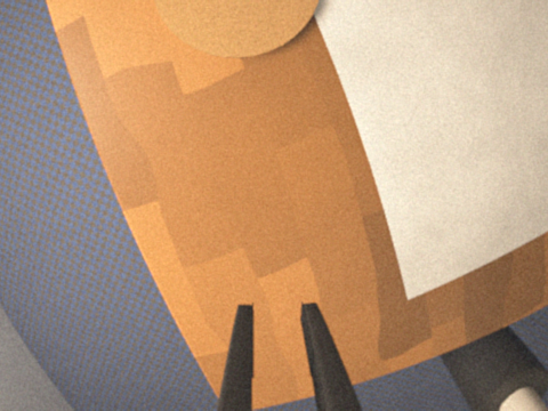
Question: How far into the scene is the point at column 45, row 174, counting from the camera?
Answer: approx. 86.2 centimeters

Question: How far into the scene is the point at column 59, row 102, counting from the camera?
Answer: approx. 80.7 centimeters

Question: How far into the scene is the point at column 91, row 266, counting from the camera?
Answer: approx. 95.1 centimeters

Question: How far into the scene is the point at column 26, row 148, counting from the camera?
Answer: approx. 83.7 centimeters

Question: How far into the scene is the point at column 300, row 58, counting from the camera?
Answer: approx. 20.6 centimeters

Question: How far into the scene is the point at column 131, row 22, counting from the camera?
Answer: approx. 19.3 centimeters

